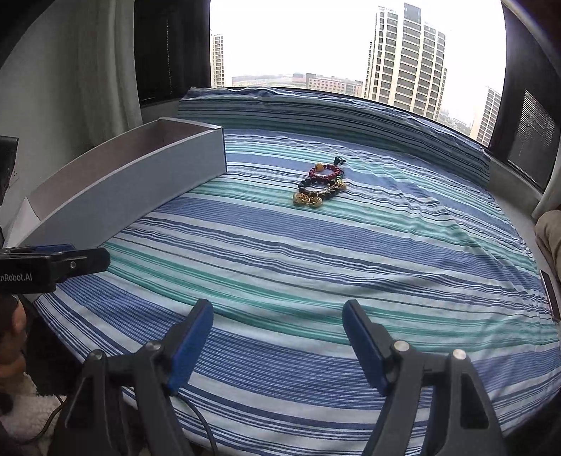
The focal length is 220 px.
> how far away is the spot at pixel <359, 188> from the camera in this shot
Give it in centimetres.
~40.7 centimetres
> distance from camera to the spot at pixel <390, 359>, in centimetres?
~6.4 centimetres
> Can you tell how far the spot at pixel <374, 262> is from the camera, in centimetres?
~26.9 centimetres
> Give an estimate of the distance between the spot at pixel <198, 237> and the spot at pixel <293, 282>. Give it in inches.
~5.8 inches
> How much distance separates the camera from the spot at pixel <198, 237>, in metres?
~0.292 metres
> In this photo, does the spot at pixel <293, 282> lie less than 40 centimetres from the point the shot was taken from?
yes
